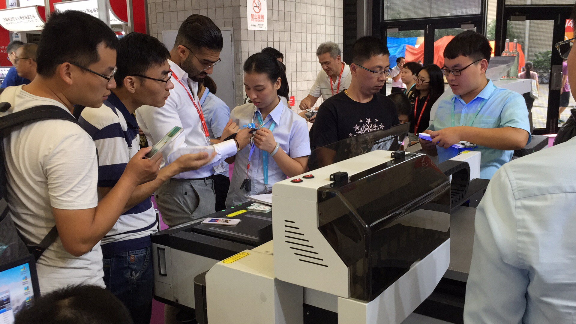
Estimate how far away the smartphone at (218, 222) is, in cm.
154.0
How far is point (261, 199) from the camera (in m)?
1.798
